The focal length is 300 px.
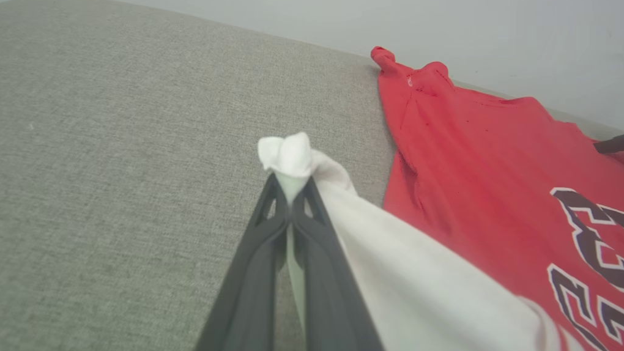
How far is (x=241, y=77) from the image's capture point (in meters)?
0.254

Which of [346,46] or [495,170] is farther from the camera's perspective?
[346,46]

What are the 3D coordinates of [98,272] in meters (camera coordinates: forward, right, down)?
(0.124, -0.091, 0.041)

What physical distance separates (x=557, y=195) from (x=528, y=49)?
16.91 inches

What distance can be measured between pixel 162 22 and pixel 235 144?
0.727 feet

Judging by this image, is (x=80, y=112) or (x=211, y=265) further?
(x=80, y=112)

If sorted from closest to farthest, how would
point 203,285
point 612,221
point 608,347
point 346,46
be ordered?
point 203,285, point 608,347, point 612,221, point 346,46

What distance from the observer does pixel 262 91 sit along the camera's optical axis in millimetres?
244

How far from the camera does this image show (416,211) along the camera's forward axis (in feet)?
0.599

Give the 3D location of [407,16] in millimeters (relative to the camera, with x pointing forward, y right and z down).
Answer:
(498, 162, -271)

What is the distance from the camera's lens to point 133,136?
17.6 centimetres

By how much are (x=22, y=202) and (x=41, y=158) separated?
0.094 ft

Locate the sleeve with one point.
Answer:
(418,278)

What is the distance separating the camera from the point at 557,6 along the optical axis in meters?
0.479

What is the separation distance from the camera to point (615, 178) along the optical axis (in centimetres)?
28.0

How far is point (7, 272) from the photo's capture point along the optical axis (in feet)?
0.378

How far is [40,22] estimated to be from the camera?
10.01 inches

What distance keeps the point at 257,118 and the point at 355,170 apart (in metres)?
0.079
